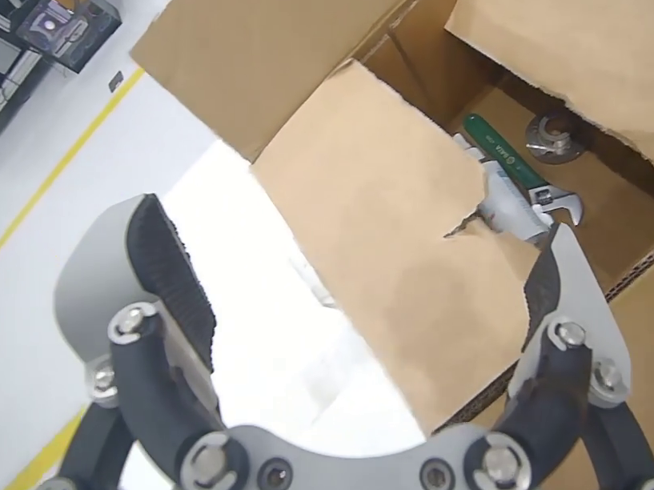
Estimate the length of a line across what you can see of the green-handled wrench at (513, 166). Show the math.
Physical size ≈ 14.6 cm
Edge pixels: (463, 125), (580, 220)
Apparent size = sqrt((580 - 463)^2 + (220 - 125)^2) = 151 px
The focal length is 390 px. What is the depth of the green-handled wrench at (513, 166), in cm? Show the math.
Distance = focal length * physical size / apparent size = 390 * 14.6 / 151 = 37.7 cm
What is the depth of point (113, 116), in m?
2.064
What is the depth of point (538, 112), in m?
0.376
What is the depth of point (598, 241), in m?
0.322
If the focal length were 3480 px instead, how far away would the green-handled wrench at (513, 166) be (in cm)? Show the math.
Distance = focal length * physical size / apparent size = 3480 * 14.6 / 151 = 336.5 cm
